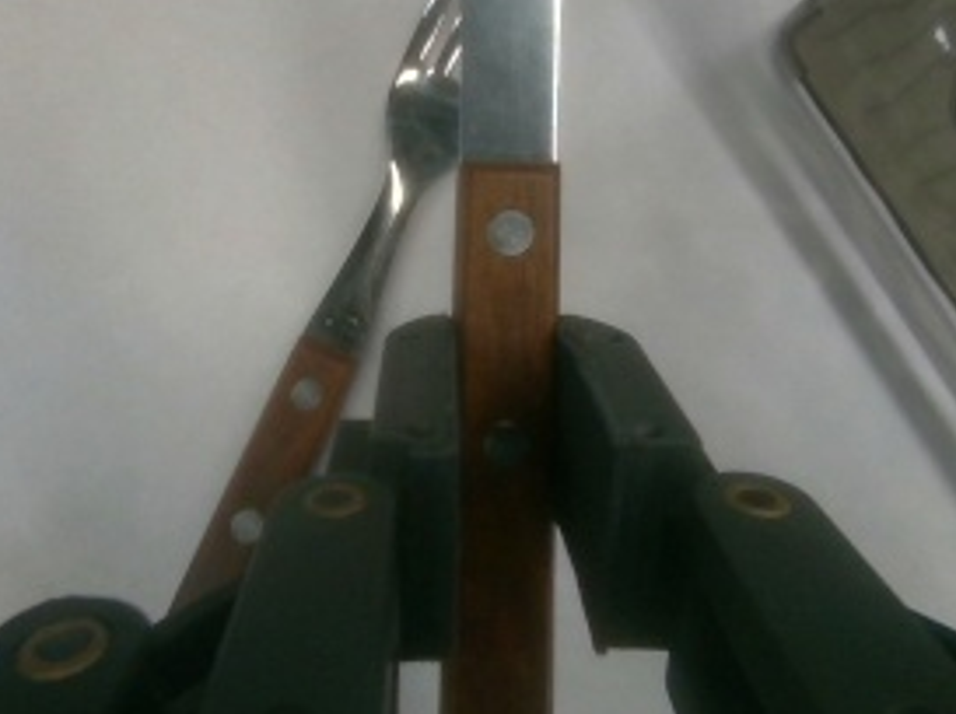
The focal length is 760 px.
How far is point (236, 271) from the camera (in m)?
0.160
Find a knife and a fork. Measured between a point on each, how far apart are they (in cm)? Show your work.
Knife: pixel (495, 666), depth ~ 8.6 cm
Fork: pixel (299, 411), depth ~ 14.7 cm
Gap in the image plane ~ 4.0 cm
Depth gap = 14.7 - 8.6 = 6.1 cm
Straight-line distance = sqrt(gap in the image plane**2 + depth gap**2) = sqrt(4.0**2 + 6.1**2) = 7.3 cm
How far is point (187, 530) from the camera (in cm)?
15.2
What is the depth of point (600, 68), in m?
0.172
